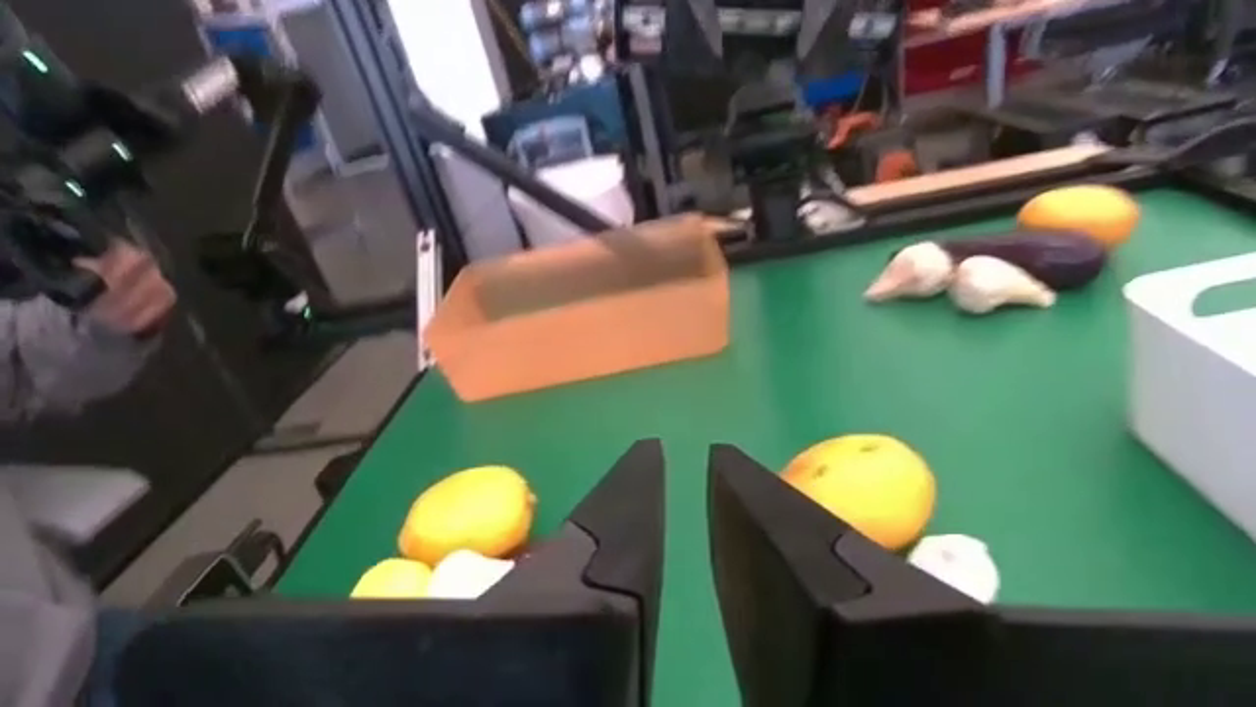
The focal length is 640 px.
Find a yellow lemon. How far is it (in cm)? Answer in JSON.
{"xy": [473, 509], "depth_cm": 34.3}
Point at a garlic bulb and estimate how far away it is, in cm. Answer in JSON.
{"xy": [992, 285], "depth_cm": 46.1}
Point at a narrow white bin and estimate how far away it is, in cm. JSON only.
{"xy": [1192, 352], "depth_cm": 27.7}
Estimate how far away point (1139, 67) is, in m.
2.753
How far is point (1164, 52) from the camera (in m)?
2.745
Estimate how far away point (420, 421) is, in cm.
53.5
